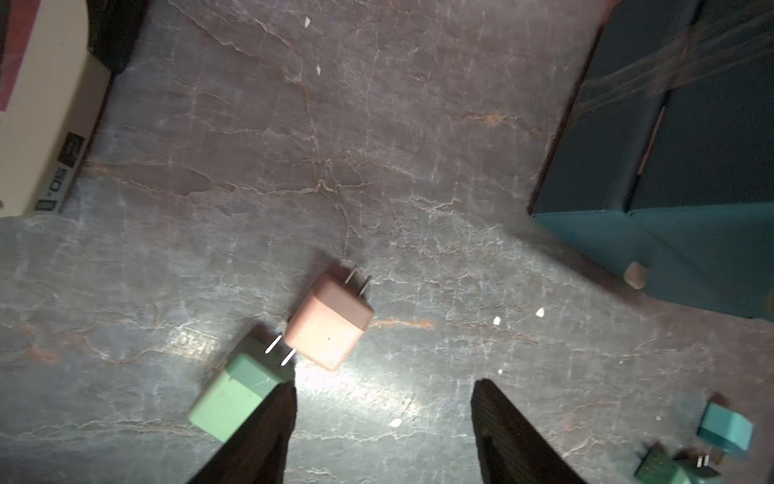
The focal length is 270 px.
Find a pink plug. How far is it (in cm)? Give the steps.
Location: (331, 326)
Endpoints: (305, 298), (361, 336)
Apparent span = sqrt((361 - 305)^2 + (336 - 298)^2) = 68 px
True span: about 4.3 cm
Distance = focal length * true span / apparent span = 270 * 4.3 / 68 = 17.1 cm
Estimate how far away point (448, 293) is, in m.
0.22
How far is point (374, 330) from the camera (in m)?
0.21
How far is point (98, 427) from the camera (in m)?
0.16
